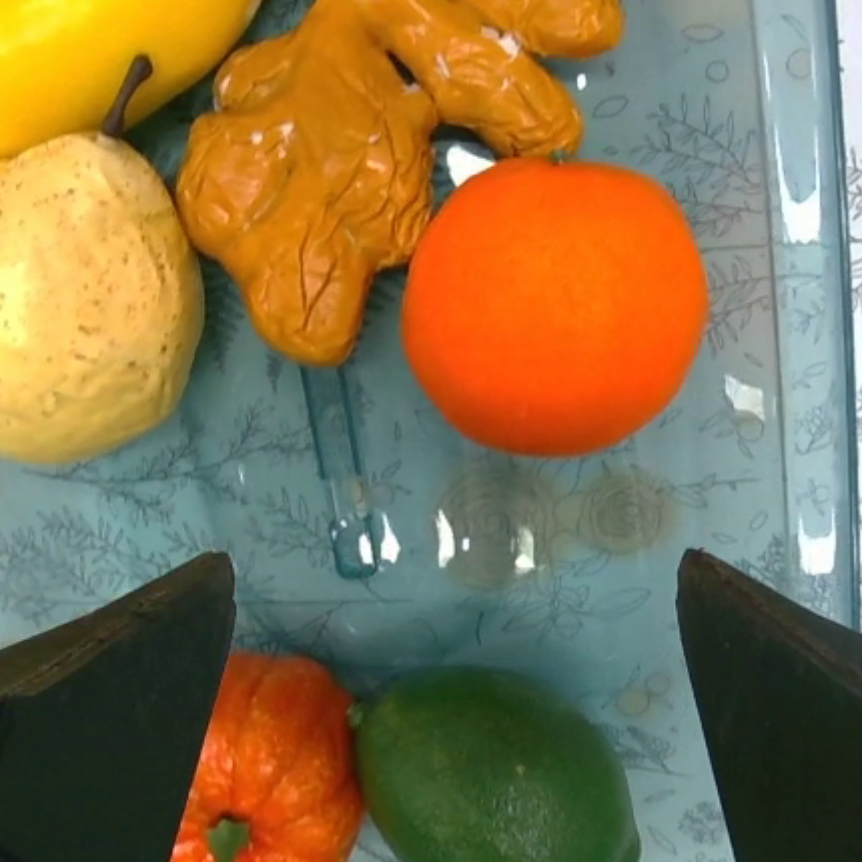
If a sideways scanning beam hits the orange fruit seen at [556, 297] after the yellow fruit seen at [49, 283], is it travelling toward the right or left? Right
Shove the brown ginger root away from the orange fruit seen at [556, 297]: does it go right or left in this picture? Left
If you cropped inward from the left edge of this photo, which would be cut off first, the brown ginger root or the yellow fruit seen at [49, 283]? The yellow fruit
